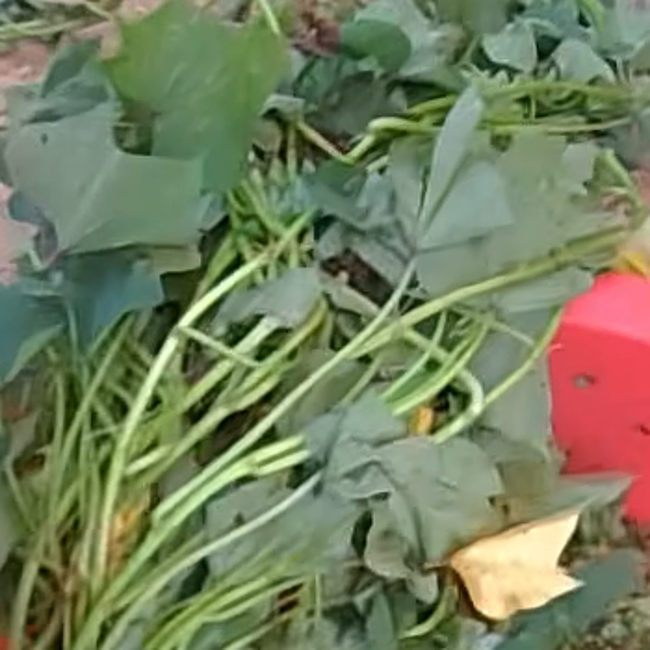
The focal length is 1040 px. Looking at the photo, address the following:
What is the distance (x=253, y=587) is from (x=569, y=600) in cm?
17.4

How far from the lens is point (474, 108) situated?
0.475 metres

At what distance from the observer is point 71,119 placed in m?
0.461

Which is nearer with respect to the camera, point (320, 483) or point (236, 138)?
point (320, 483)

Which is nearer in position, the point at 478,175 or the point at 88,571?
the point at 88,571

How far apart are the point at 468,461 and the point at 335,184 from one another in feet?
0.521

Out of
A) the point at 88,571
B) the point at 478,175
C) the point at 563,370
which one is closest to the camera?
the point at 88,571

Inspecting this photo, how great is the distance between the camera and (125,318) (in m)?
0.477

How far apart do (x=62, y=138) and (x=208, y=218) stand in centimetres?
9.3

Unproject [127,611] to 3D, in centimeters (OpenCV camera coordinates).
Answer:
(-7.9, 11.6, 43.5)

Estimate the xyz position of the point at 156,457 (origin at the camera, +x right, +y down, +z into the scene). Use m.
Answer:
(-0.070, 0.056, 0.448)

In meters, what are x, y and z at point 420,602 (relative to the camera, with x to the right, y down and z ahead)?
(0.049, 0.140, 0.531)

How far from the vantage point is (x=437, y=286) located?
1.638 ft

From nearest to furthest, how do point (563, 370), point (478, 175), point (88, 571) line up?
point (88, 571) < point (478, 175) < point (563, 370)

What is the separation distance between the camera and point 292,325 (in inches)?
17.55

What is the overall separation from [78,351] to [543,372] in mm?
231

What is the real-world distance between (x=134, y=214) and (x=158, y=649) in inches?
7.39

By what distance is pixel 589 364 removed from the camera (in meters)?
0.557

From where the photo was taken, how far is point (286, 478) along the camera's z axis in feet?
1.489

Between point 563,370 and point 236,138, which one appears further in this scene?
point 563,370

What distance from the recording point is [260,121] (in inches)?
20.45

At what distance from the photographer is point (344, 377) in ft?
1.555

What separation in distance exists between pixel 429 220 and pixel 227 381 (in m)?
0.119
